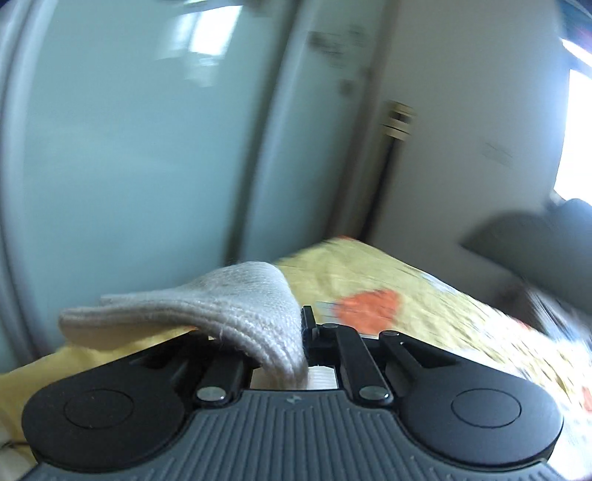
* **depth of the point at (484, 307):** 22.3 in.
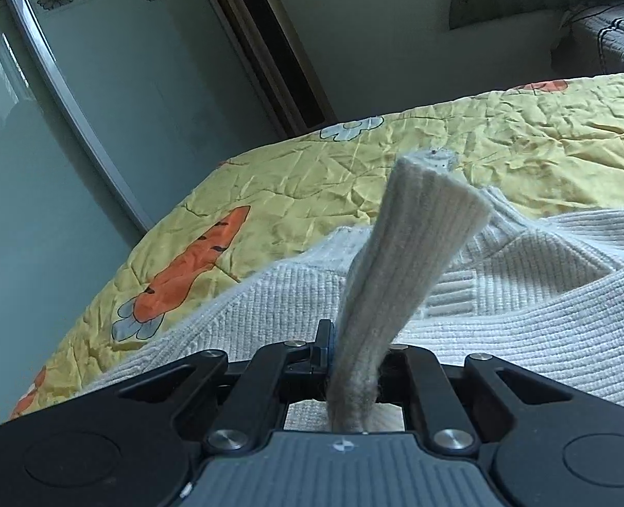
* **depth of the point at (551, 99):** 14.8 in.
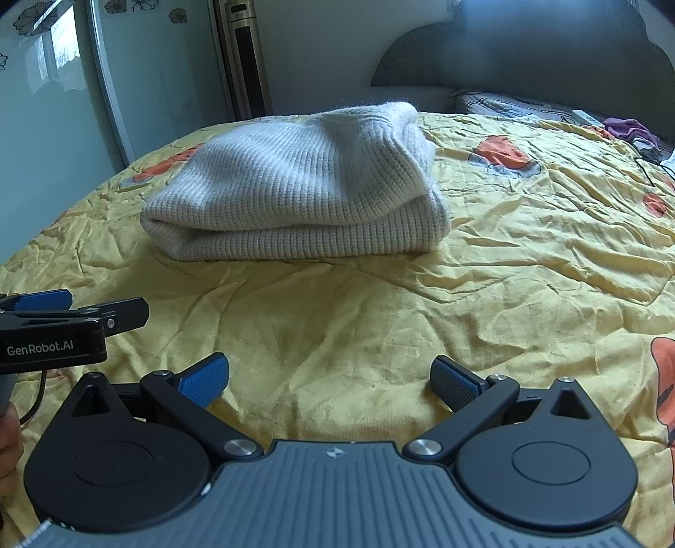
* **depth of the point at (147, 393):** 3.0 in.
